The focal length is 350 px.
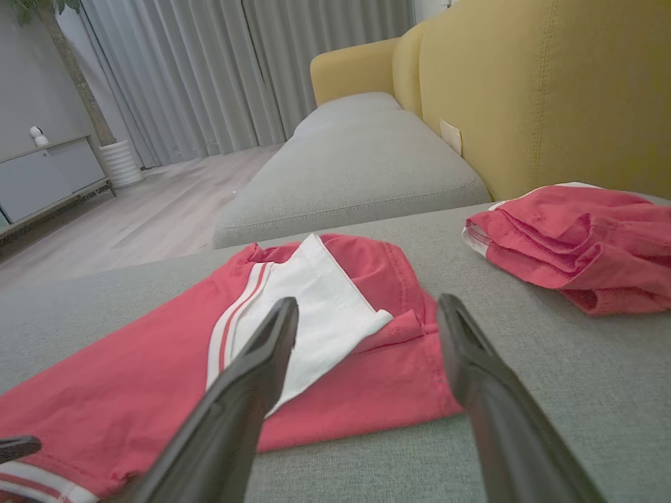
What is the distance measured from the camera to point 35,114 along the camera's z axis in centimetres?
275.2

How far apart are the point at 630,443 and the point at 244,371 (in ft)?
0.616

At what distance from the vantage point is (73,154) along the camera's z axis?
260.3 centimetres

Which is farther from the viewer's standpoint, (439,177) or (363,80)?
(363,80)

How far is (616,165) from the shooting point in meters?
0.491

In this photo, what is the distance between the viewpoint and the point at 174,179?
3.105m

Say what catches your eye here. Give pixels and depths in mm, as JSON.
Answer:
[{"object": "garment", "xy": [125, 391], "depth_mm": 223}]

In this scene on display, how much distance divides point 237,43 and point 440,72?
3025 mm

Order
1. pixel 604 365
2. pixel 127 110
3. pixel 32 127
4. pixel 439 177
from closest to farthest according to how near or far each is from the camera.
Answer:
1. pixel 604 365
2. pixel 439 177
3. pixel 32 127
4. pixel 127 110

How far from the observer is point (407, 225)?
40.8 centimetres

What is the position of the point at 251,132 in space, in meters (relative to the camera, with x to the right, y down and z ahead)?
(-0.876, -1.244, 3.781)

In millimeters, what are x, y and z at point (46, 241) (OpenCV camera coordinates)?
(-1760, -59, 2189)

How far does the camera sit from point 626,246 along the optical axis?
0.196 m

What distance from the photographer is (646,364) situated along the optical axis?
0.176 m

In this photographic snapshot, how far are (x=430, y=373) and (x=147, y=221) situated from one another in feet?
7.362

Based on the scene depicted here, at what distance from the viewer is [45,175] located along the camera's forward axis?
2.342m

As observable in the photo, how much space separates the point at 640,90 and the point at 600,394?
19.47 inches

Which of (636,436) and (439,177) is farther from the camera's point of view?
(439,177)
